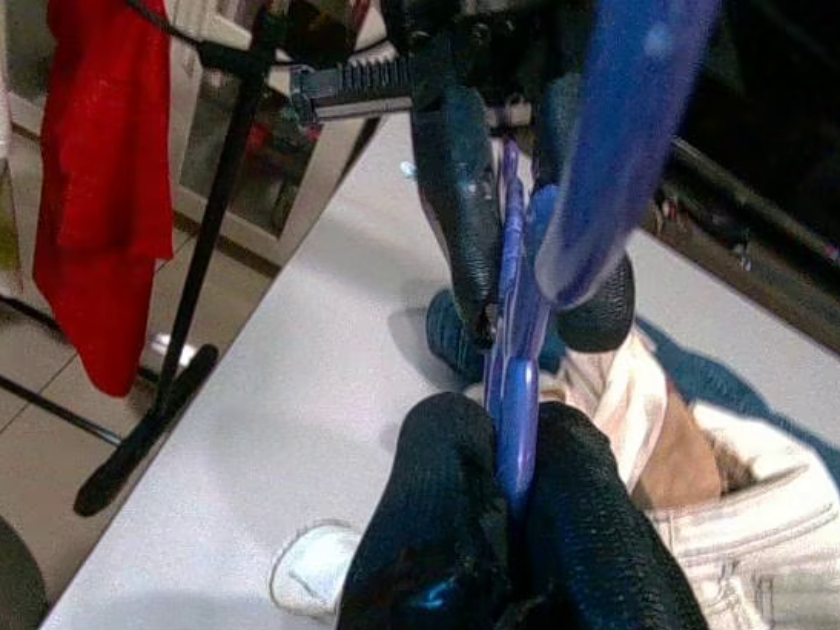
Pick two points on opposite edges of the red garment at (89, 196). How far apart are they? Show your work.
Actual size ≈ 15.3 cm
Opposite edges: (40, 194), (172, 201)
Apparent size = √((172 − 40)² + (201 − 194)²) = 132 px
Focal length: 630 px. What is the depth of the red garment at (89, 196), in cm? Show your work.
Depth = focal length × actual size / apparent size = 630 × 15.3 / 132 = 73.0 cm
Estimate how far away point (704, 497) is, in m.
0.362
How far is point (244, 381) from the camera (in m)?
0.371
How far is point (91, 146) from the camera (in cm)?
67.0
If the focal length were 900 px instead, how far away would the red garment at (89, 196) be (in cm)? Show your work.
Depth = focal length × actual size / apparent size = 900 × 15.3 / 132 = 104.3 cm
